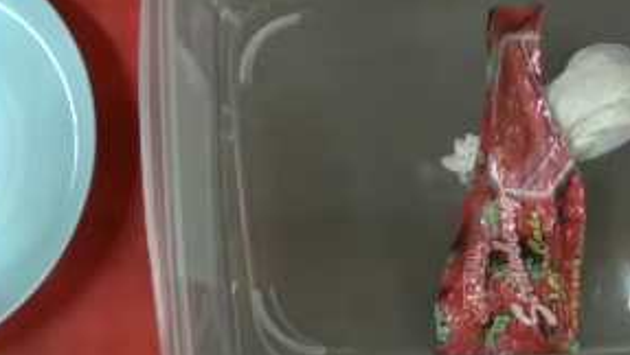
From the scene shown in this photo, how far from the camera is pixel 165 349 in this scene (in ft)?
0.644

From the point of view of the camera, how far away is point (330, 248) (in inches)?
11.88

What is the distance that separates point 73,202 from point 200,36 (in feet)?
0.282

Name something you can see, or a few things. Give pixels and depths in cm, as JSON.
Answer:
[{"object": "red wrapper", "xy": [514, 220], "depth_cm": 27.4}]

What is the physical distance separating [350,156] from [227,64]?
0.219 feet

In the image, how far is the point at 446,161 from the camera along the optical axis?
1.009 feet

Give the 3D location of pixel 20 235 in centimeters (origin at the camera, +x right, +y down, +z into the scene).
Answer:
(-12.6, 2.5, 29.4)

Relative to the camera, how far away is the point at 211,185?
277 mm

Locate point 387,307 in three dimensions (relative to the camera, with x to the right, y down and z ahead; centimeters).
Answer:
(2.9, 5.4, 29.9)

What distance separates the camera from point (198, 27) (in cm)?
26.8

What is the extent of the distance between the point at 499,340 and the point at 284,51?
0.149 meters

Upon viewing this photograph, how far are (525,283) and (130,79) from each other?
184mm

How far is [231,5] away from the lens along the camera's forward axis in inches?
12.29

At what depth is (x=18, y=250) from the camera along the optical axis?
0.959 ft

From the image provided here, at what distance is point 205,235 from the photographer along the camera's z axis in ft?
0.819

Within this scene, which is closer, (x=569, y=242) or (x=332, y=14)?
(x=569, y=242)
